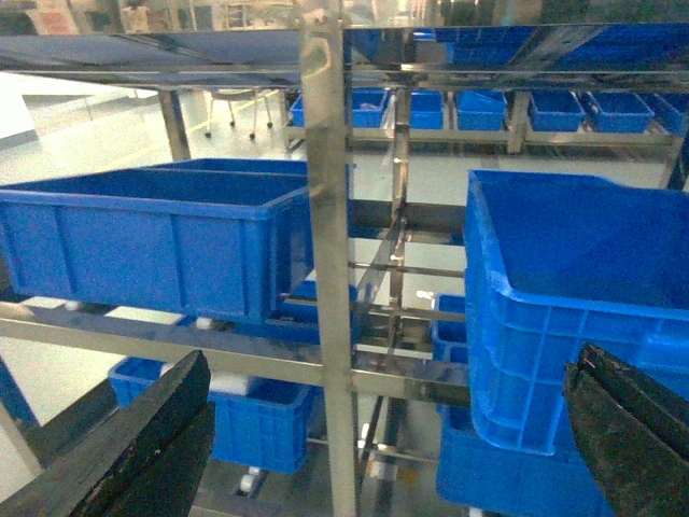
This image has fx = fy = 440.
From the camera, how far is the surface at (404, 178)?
1.142 meters

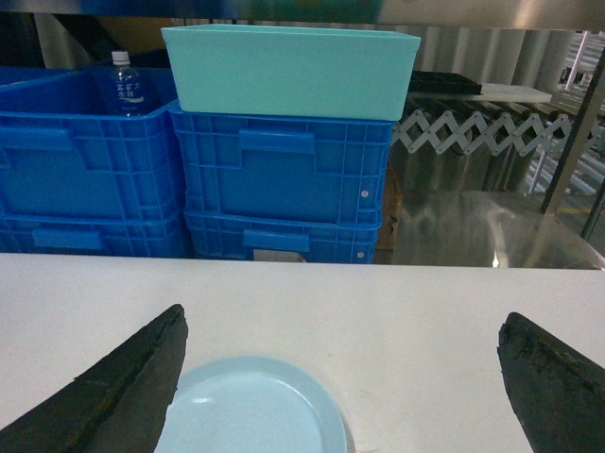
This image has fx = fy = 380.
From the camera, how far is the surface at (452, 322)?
0.481 meters

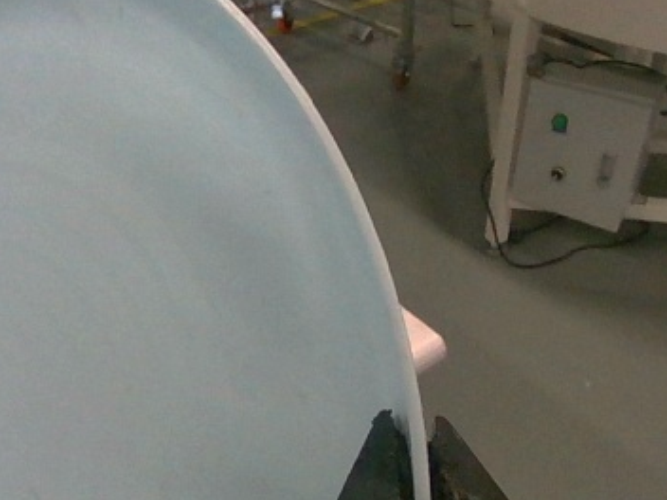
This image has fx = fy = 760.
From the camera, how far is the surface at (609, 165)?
1.579 meters

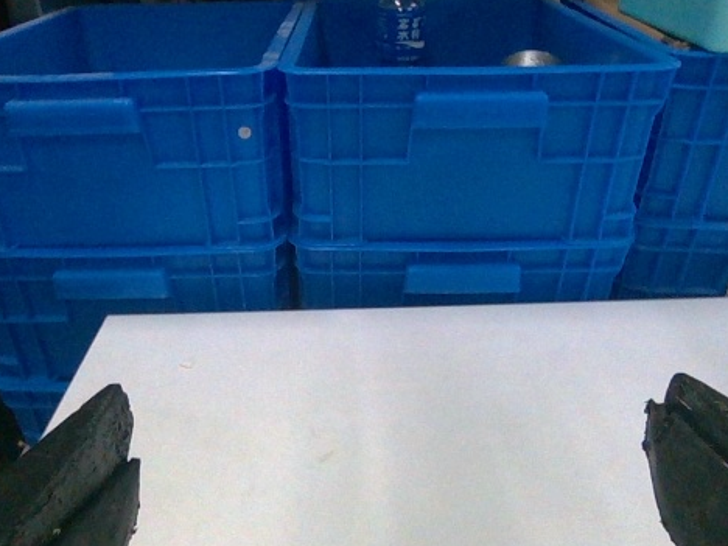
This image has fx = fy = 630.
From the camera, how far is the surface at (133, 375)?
0.496 meters

